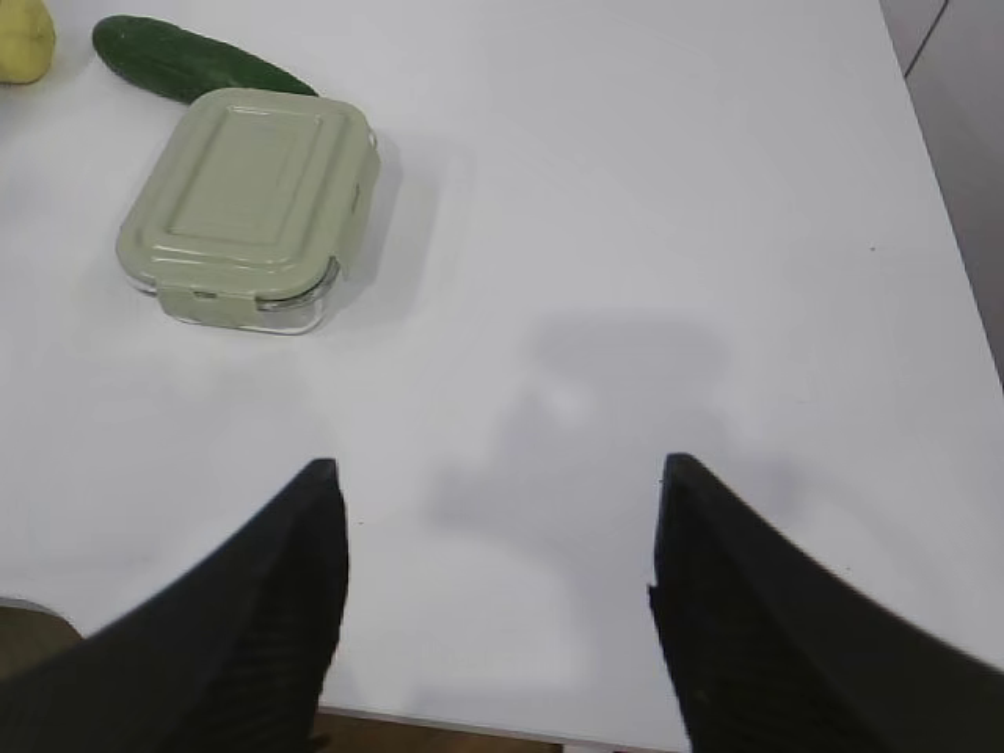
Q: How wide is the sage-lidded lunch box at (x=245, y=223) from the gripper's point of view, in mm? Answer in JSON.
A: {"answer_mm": 107}
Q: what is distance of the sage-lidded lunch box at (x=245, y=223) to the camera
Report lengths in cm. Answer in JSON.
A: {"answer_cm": 37.1}
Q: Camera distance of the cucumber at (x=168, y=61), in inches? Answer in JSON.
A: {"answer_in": 18.9}
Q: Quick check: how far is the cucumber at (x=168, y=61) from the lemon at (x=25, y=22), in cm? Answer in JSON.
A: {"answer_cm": 9.9}
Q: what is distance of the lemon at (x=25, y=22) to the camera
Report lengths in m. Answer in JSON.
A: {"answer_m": 0.490}
